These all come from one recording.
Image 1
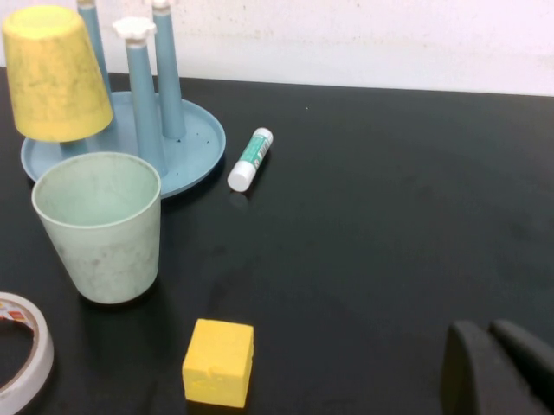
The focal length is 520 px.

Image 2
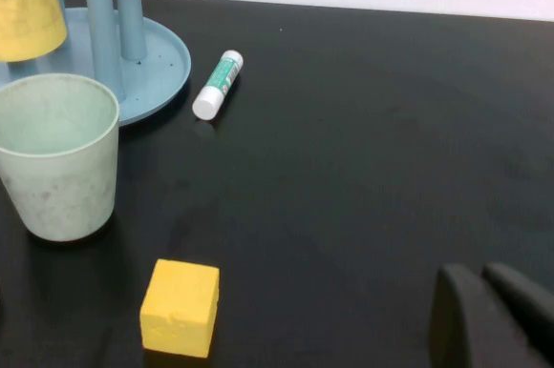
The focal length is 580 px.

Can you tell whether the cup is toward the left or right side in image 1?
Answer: Left
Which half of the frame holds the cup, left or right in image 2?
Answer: Left
